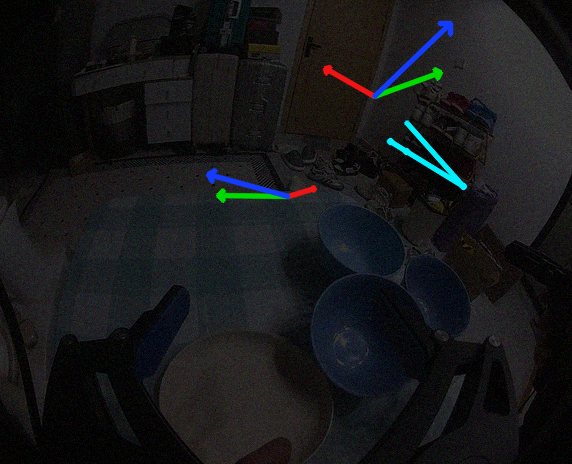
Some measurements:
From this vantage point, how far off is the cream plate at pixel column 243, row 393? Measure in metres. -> The depth is 0.2 metres.
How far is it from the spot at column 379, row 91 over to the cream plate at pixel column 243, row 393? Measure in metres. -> It comes to 3.3 metres.
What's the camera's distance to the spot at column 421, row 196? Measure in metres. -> Roughly 1.3 metres from the viewpoint.
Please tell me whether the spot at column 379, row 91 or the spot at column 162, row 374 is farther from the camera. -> The spot at column 379, row 91 is more distant.
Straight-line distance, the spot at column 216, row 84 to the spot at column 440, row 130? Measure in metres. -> Roughly 1.9 metres in a straight line.
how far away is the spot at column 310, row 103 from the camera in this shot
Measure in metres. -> About 2.4 metres.
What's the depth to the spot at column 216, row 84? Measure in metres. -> Its depth is about 1.5 metres.
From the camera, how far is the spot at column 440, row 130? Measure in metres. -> Approximately 1.3 metres.
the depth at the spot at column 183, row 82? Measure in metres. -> Looks like 1.4 metres.
